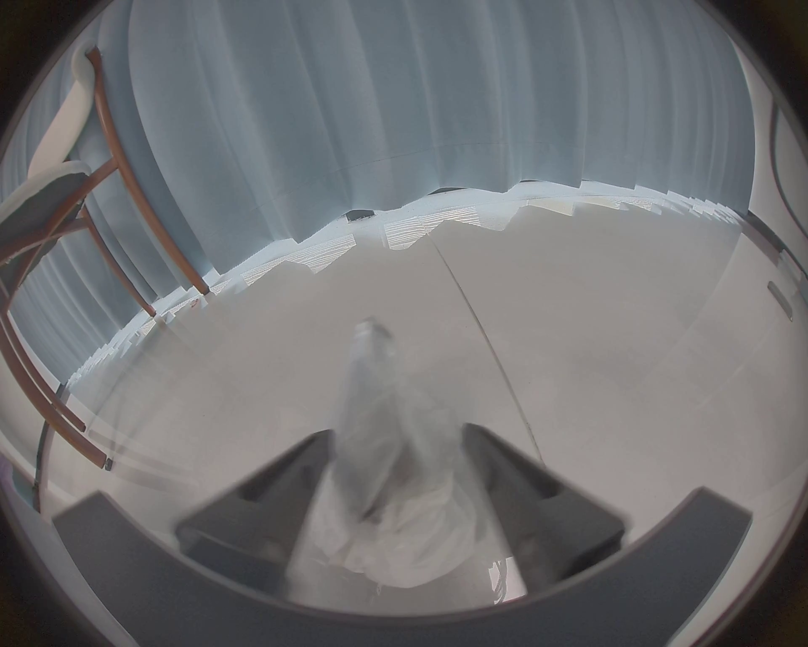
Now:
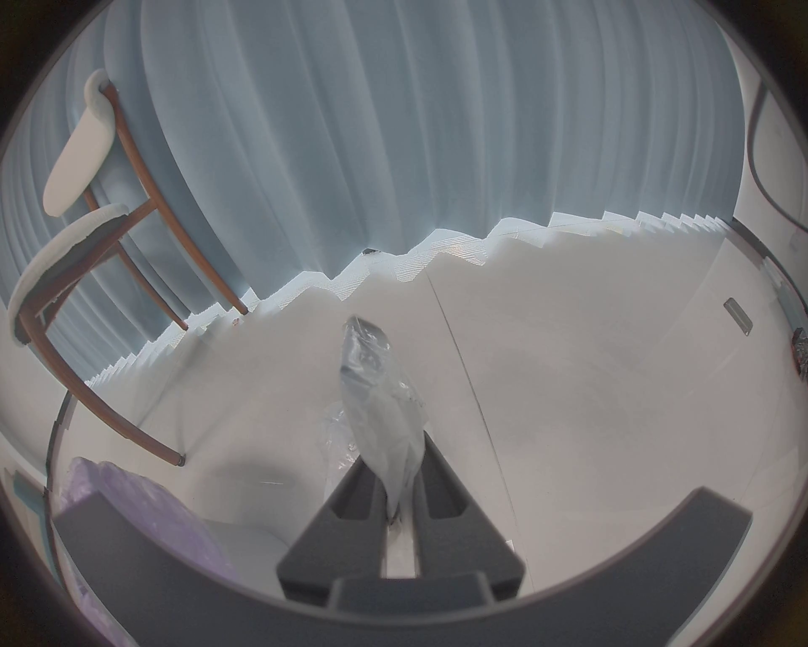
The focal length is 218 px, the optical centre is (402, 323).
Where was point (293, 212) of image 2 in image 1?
[254, 156]
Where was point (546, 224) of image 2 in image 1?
[576, 185]
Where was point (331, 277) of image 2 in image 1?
[300, 241]
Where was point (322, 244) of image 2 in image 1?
[288, 194]
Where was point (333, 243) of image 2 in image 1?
[303, 196]
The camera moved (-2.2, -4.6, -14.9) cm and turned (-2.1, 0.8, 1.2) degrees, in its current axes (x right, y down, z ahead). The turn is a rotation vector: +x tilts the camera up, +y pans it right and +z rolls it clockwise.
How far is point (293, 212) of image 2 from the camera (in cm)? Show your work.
Same point in image 1: (254, 156)
Lens distortion: too large to triangulate
Estimated depth ≈ 39.0 cm
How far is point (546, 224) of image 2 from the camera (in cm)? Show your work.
Same point in image 1: (576, 185)
Lens distortion: too large to triangulate
Estimated depth ≈ 47.7 cm
